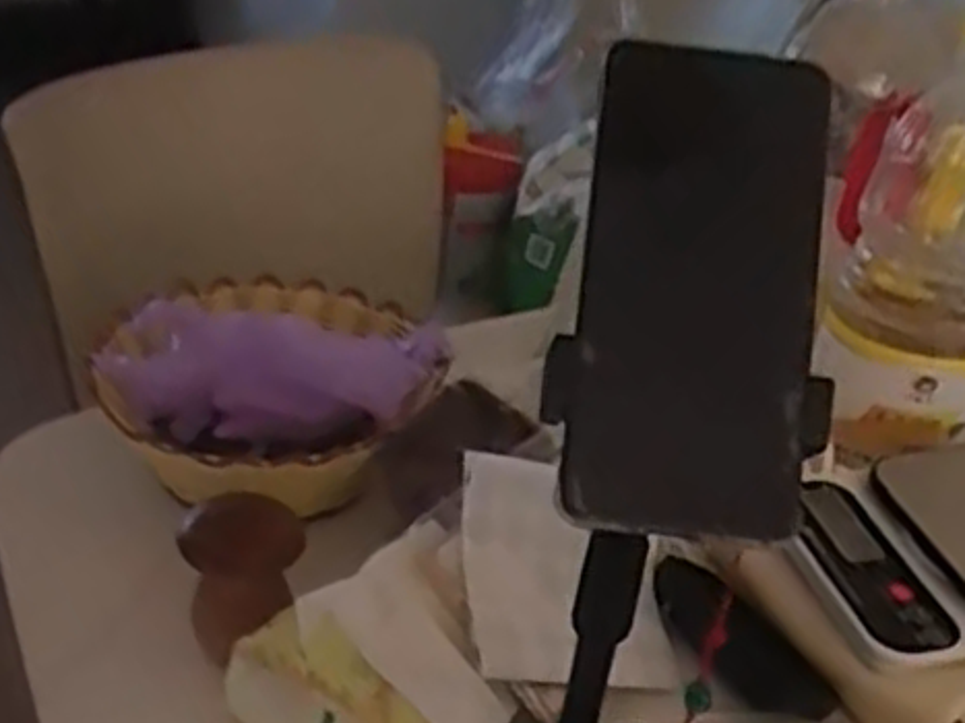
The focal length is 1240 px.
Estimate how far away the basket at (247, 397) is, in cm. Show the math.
Edges: (95, 352), (436, 393)
True span across the line of sight: about 21.1 cm
Span in the image = sqrt((436 - 95)^2 + (393 - 352)^2) = 343 px
Depth = focal length * true span / span in the image = 1240 * 21.1 / 343 = 76.3 cm
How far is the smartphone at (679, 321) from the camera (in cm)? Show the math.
Edges: (720, 51), (675, 538)
True span across the line of sight: about 15.7 cm
Span in the image = sqrt((720 - 675)^2 + (538 - 51)^2) = 489 px
Depth = focal length * true span / span in the image = 1240 * 15.7 / 489 = 39.8 cm
